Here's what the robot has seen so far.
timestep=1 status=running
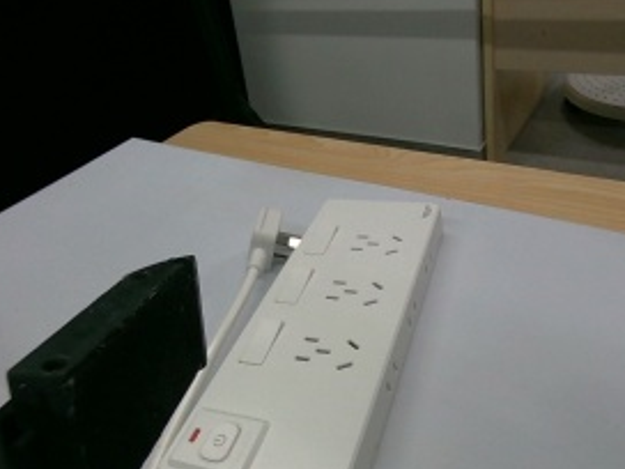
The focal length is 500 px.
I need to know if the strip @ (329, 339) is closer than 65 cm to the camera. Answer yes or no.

yes

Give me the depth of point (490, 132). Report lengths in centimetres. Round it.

about 146 cm

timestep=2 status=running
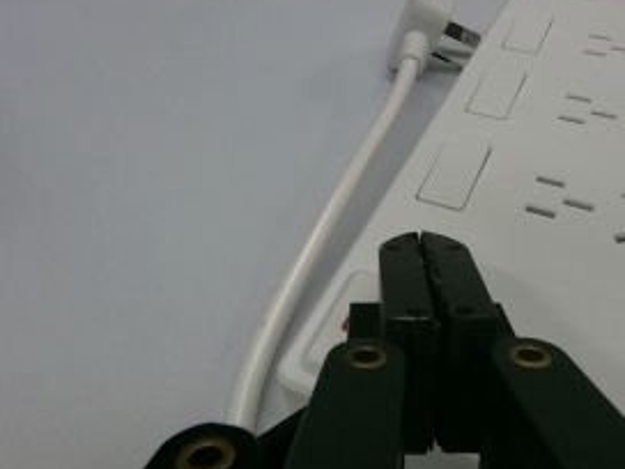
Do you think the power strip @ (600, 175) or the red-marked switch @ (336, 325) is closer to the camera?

the red-marked switch

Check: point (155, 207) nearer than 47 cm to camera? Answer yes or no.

yes

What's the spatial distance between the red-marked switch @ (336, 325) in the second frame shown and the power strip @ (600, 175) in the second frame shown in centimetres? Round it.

about 9 cm

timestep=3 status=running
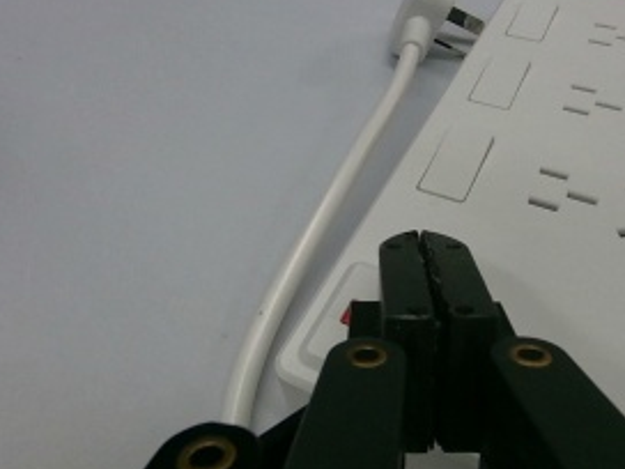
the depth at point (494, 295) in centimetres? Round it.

about 11 cm

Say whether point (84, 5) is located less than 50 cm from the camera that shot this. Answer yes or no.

yes

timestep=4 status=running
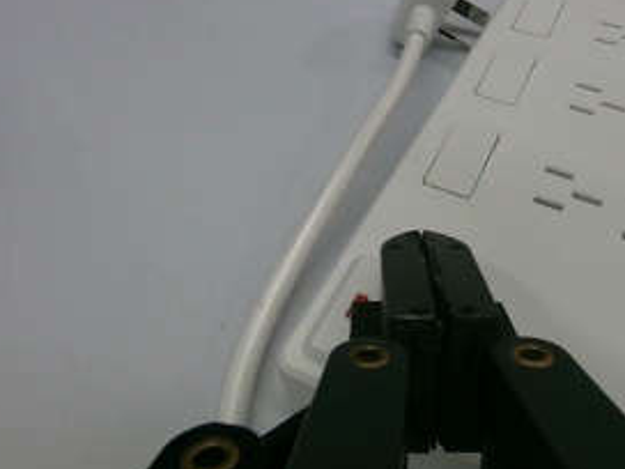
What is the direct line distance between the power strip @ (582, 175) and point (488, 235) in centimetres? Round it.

about 4 cm

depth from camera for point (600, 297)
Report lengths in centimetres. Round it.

about 11 cm

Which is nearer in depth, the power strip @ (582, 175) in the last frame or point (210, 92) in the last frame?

the power strip @ (582, 175) in the last frame

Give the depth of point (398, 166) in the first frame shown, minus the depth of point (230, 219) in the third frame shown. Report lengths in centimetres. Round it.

31 cm

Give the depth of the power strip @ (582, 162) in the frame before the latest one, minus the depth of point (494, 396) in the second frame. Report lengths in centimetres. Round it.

7 cm

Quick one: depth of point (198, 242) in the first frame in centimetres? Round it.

about 41 cm

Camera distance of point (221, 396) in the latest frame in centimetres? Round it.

about 12 cm

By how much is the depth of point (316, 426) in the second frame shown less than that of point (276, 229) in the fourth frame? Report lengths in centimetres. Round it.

10 cm

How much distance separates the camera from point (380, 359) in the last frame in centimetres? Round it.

about 7 cm

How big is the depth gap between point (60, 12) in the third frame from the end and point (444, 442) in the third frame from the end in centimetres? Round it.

about 24 cm

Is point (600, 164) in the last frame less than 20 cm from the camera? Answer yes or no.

yes

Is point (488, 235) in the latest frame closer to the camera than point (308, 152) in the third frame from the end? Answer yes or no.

yes

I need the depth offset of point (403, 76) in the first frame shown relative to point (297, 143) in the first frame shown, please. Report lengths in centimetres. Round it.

about 92 cm

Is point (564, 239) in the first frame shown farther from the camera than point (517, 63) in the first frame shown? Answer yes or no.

no

